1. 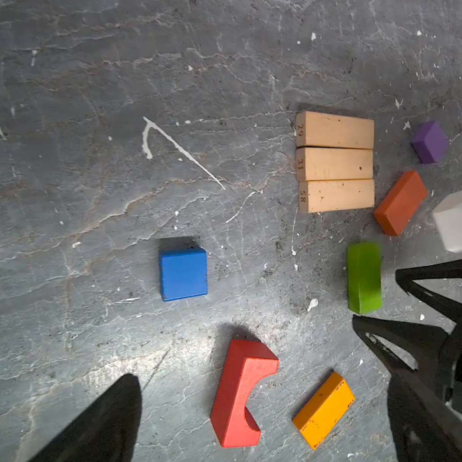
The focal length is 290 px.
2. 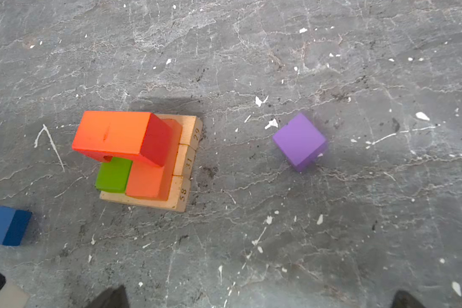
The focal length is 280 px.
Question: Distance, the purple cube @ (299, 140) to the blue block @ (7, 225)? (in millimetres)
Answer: I get 268 mm.

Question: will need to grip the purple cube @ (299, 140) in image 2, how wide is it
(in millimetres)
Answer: I'd say 30 mm.

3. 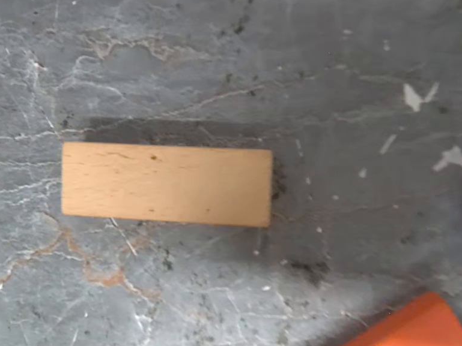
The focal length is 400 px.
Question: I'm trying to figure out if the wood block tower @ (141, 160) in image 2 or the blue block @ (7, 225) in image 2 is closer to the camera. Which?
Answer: The wood block tower.

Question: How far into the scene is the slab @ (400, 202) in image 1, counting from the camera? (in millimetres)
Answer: It's about 290 mm away.

